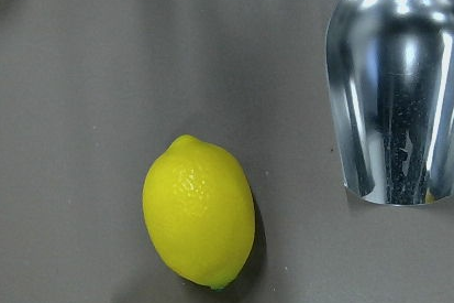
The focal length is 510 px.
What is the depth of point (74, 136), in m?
0.359
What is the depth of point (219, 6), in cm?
35.0
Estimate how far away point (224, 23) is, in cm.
34.9
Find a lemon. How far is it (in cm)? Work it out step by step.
Location: (198, 204)
Edges: (176, 271), (222, 149)
Span in the image = sqrt((222 - 176)^2 + (271 - 149)^2) = 130 px
Actual span: about 7.6 cm
Depth = focal length * actual span / span in the image = 510 * 7.6 / 130 = 29.8 cm
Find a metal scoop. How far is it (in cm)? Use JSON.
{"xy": [411, 31], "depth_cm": 29.3}
